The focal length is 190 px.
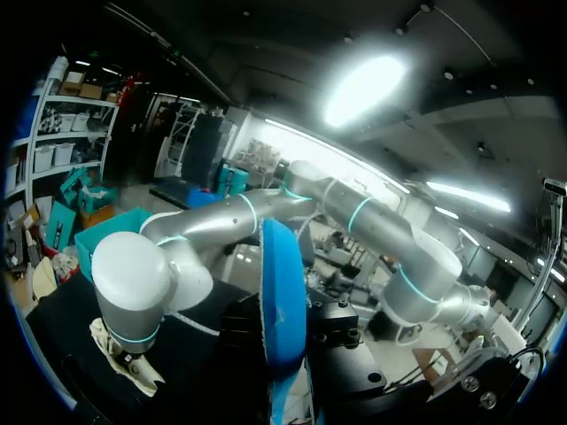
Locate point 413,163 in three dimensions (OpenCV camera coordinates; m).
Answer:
(3.765, -1.675, 4.604)

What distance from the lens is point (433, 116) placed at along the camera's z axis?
1.832m

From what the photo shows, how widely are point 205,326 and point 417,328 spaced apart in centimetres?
316.4

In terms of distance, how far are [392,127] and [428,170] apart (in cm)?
243.5

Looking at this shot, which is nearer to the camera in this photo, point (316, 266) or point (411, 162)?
point (316, 266)

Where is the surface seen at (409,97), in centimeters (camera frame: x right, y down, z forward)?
(184.2, -184.6, 196.8)

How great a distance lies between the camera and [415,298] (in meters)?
0.275

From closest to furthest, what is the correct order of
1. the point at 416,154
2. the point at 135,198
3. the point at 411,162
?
the point at 135,198, the point at 416,154, the point at 411,162

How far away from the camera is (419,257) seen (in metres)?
0.290

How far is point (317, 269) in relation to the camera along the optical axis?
2.865 m

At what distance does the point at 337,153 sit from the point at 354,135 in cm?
95.3

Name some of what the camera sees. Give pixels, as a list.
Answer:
- insole (282, 302)

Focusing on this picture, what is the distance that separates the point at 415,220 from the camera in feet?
17.491

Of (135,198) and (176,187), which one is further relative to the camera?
(135,198)

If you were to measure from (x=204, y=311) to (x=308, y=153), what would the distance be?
5.495 m

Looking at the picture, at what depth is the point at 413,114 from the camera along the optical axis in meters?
2.325

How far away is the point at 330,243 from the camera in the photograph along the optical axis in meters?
3.531

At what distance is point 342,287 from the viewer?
2245 mm
